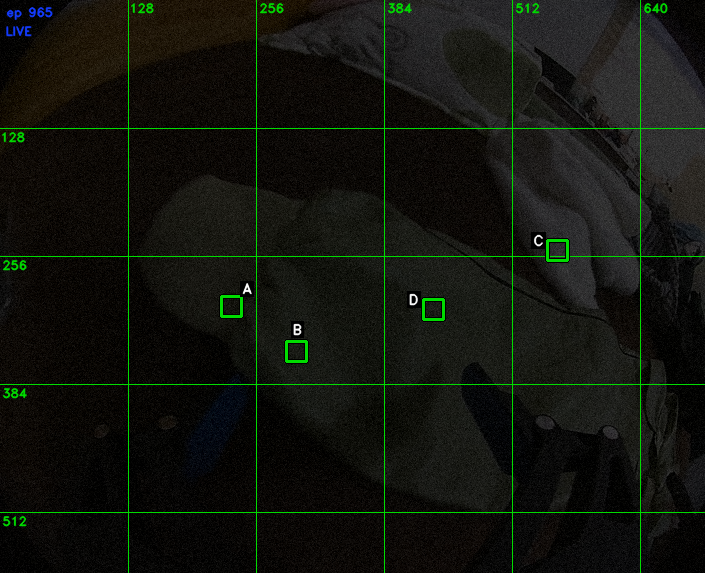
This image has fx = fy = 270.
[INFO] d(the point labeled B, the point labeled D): 6.6 centimetres
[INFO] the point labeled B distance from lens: 9.1 centimetres
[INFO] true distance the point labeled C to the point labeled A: 30.7 centimetres
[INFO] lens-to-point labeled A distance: 9.2 centimetres
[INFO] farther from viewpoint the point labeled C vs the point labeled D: the point labeled C
